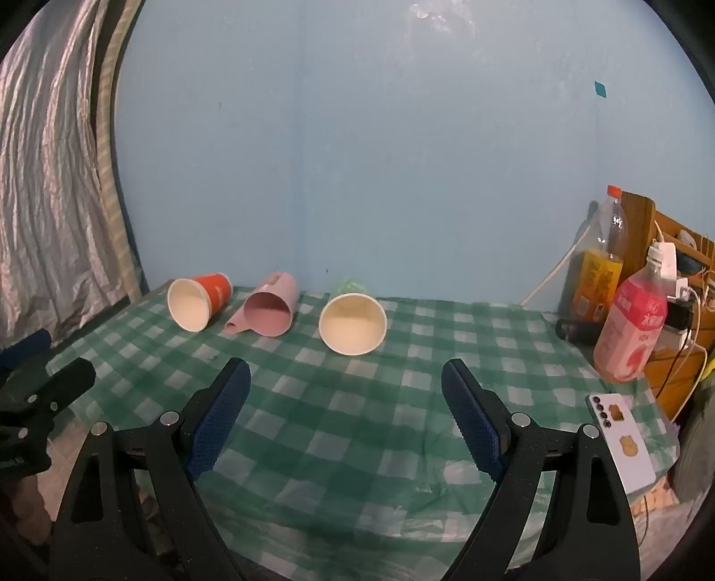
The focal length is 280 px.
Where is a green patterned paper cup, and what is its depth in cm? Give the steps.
Pixel: (353, 321)
Edge pixels: (328, 302), (380, 343)
Apparent span = √((380 - 328)² + (343 - 302)²) = 66 px
Real span ≈ 8.7 cm
Distance = focal length × real span / apparent span = 280 × 8.7 / 66 = 36.9 cm
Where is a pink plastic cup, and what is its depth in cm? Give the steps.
Pixel: (267, 311)
Edge pixels: (249, 296), (289, 328)
Apparent span = √((289 - 249)² + (328 - 296)²) = 51 px
Real span ≈ 7.5 cm
Distance = focal length × real span / apparent span = 280 × 7.5 / 51 = 41.2 cm
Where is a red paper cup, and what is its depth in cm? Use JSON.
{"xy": [190, 313], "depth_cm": 41.1}
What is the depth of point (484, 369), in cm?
32.0
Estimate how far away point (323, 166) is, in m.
0.431
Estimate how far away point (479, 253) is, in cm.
43.9
